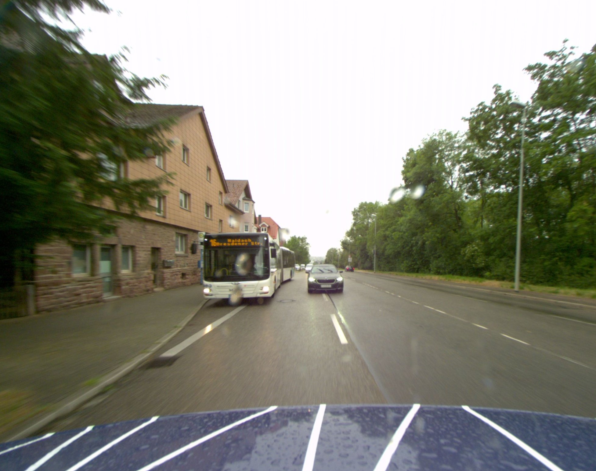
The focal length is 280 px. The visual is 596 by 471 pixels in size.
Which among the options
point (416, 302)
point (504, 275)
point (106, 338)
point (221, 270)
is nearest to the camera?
point (106, 338)

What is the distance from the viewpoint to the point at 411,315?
7836 mm

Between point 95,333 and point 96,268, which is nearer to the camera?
point 95,333

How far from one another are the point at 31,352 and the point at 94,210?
2810 millimetres

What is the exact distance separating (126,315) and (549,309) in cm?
1463

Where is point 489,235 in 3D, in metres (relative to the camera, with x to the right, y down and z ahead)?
(15.80, -0.03, 21.45)

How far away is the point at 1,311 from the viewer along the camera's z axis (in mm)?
7994

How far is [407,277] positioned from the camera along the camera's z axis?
30106 millimetres

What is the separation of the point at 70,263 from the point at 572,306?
1846cm

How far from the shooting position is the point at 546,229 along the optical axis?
16.4 m

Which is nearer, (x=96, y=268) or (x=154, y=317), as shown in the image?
(x=154, y=317)

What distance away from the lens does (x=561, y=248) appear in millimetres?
15534

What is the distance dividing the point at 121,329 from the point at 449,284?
2032 cm

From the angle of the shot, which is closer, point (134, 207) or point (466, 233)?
point (134, 207)

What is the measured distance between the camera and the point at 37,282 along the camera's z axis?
8.42 m

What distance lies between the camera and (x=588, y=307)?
9297mm

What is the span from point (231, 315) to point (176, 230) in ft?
29.0

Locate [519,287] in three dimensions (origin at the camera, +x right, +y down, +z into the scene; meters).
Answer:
(11.98, 2.78, 13.66)

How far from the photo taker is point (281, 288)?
17807mm

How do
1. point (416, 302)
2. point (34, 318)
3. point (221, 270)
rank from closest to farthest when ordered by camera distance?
point (34, 318) < point (416, 302) < point (221, 270)

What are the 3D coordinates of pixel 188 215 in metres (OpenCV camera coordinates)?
(-6.52, -1.11, 17.92)

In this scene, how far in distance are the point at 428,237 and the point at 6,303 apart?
1208 inches

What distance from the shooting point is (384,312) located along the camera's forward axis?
8.43m
